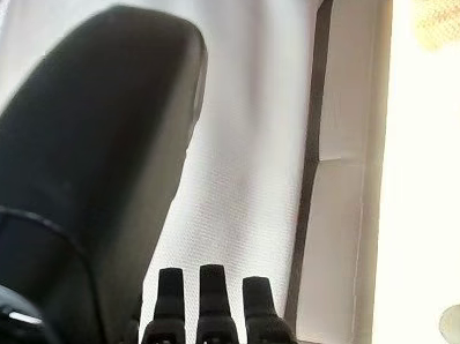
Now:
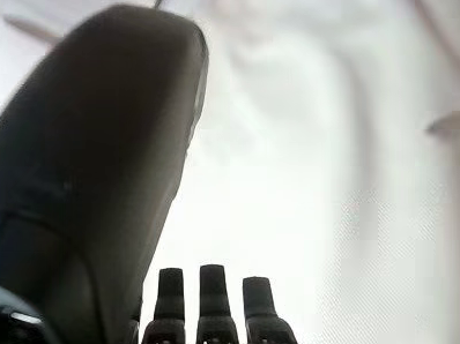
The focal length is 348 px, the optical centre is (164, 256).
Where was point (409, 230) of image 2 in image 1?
[189, 215]
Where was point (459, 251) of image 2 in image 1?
[228, 236]
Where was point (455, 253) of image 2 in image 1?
[225, 238]
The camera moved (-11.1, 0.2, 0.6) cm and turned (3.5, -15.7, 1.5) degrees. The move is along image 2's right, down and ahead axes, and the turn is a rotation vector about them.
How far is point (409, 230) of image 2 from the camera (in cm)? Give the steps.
Same point in image 1: (189, 215)
Lens distortion: small
Corrected for the turn = (189, 215) rotated by (-3.5, 15.7, -1.5) degrees = (288, 233)
Shift in x = 288 - 409 = -121 px
Pixels from centre = 288 - 164 = 124 px
Depth = (focal length * move right - pixels from centre * move ahead) / shift = (348 * (-11.1) - 124 * 0.6) / (-121) = (-3862.8 - 74.4) / (-121) = -3937.2 / (-121) = 32.5 cm
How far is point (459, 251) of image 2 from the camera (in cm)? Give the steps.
Same point in image 1: (228, 236)
Lens distortion: small
Corrected for the turn = (228, 236) rotated by (-3.5, 15.7, -1.5) degrees = (334, 253)
Shift in x = 334 - 459 = -125 px
Pixels from centre = 334 - 164 = 170 px
Depth = (focal length * move right - pixels from centre * move ahead) / shift = (348 * (-11.1) - 170 * 0.6) / (-125) = (-3862.8 - 102) / (-125) = -3964.8 / (-125) = 31.7 cm
